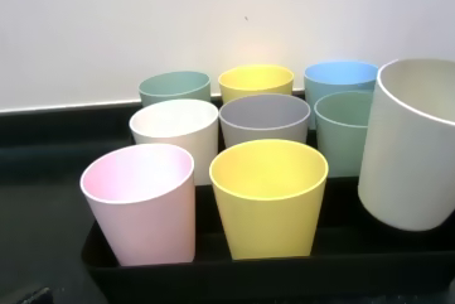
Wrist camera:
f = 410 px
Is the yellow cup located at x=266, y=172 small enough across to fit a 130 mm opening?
Yes.
